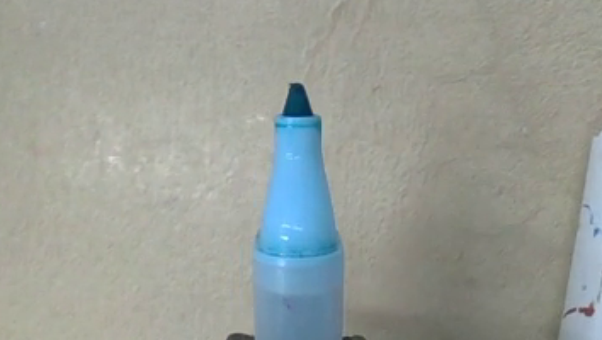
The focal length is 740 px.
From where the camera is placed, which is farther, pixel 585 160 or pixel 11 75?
pixel 11 75

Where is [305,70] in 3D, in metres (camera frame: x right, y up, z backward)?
(0.001, 0.022, -0.173)

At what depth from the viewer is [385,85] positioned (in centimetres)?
16.8

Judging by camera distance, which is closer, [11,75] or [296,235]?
[296,235]

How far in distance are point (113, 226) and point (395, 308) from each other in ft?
0.241

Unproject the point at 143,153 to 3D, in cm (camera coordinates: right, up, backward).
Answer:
(-3.9, 0.4, -18.4)

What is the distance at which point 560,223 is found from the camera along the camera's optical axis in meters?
0.158

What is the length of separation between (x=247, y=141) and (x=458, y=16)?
0.182 ft

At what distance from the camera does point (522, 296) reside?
160mm

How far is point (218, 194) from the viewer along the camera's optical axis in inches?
7.03

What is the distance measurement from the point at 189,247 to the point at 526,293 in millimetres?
80

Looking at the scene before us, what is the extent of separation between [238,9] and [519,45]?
0.064 meters

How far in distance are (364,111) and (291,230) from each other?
0.065 m

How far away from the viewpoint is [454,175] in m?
0.164

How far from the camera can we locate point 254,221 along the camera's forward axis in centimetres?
17.6

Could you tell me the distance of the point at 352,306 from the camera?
0.557 ft

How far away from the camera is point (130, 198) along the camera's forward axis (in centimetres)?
18.5

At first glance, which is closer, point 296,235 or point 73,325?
point 296,235

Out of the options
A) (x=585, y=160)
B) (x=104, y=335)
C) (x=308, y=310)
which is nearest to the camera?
(x=308, y=310)

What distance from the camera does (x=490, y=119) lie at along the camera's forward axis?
16.2 centimetres

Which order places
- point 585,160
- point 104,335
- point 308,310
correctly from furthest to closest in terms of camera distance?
1. point 104,335
2. point 585,160
3. point 308,310

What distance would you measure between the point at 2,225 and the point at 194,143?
0.059 metres

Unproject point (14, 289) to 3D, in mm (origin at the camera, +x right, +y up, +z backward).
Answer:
(-76, -32, -194)
